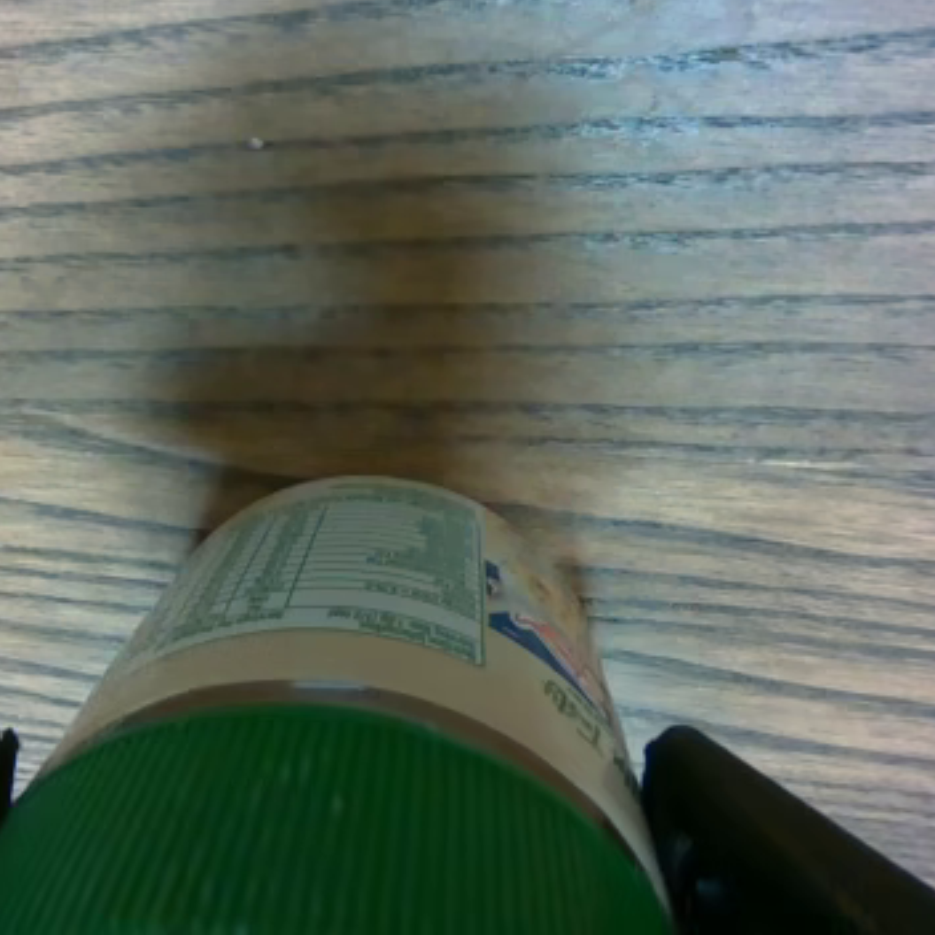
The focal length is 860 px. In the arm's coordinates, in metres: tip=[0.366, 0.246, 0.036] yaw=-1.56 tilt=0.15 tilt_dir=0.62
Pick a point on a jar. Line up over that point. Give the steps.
Jar: pixel (338, 774)
Spot straight below the gripper: (375, 596)
Gap right in the image ≈ 0.001 m
Gap up in the image ≈ 0.019 m, after correcting for the viewing angle (in raw pixels, the point is below the landing spot)
Image right, in the arm's axes = (cos(yaw), sin(yaw)) = (cos(-1.56), sin(-1.56)) = (0.011, -1.000)
Image up, in the arm's axes = (-sin(yaw), cos(yaw)) = (1.000, 0.011)
Move = gap right * image right + gap up * image up = 0.001 * (0.011, -1.000) + 0.019 * (1.000, 0.011) = (0.019, -0.001) m
Target = tip + move = (0.366, 0.246) + (0.019, -0.001) = (0.385, 0.245) m
Distance to move = sqrt(0.019^2 + (-0.001)^2) = 0.019 m
Lined up to begin with (within 0.02 m)? 0.019 < 0.02, so yes
